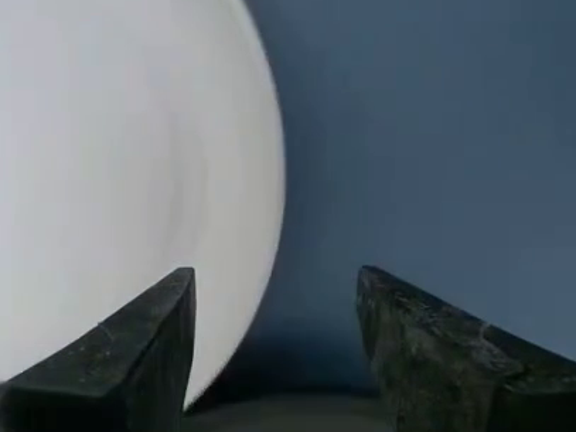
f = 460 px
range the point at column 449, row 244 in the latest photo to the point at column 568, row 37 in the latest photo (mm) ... 70
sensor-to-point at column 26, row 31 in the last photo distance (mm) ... 127
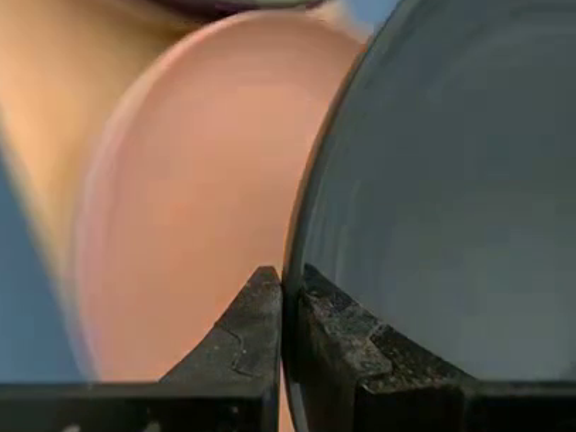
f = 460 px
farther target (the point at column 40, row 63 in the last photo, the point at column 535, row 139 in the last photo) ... point at column 40, row 63 in the last photo
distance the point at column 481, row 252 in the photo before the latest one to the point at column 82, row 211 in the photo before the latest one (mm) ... 130
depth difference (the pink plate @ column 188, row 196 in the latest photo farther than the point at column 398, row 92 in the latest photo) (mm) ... 72
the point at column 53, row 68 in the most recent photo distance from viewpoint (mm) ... 168
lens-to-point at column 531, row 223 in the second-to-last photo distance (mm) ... 155
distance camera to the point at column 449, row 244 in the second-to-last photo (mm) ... 155
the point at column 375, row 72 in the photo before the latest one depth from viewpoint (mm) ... 141
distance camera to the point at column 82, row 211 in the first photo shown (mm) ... 142
